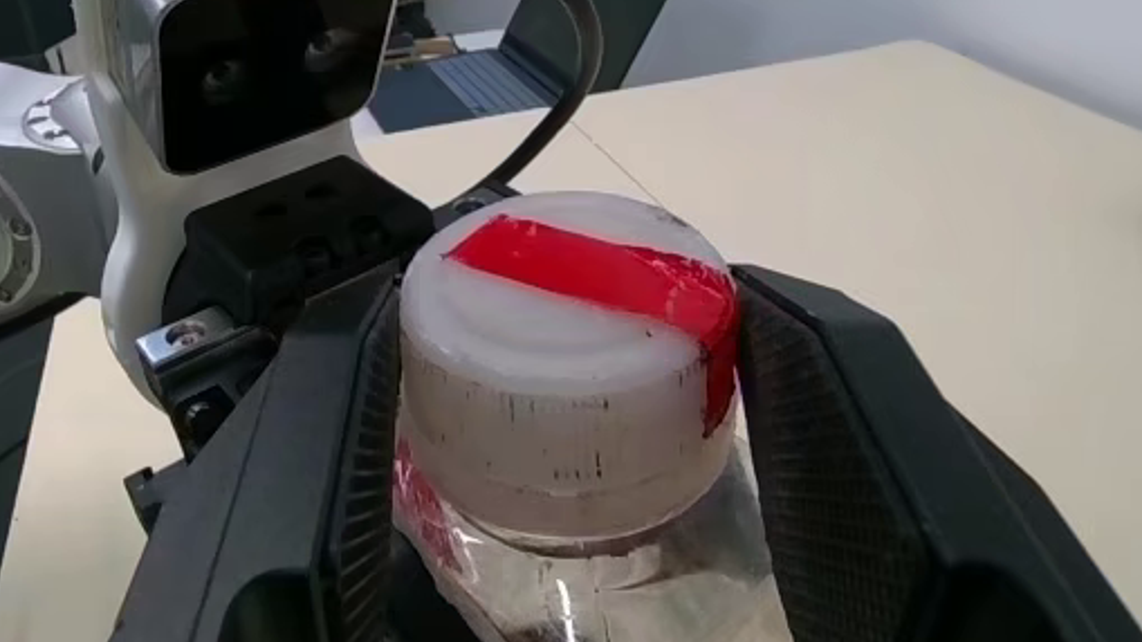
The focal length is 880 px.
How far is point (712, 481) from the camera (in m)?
0.095
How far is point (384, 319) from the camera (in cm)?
8.8
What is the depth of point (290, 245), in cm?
14.6
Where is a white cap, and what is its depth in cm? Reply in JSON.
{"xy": [553, 418], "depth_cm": 8.3}
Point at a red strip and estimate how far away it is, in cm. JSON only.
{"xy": [671, 288], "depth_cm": 9.0}
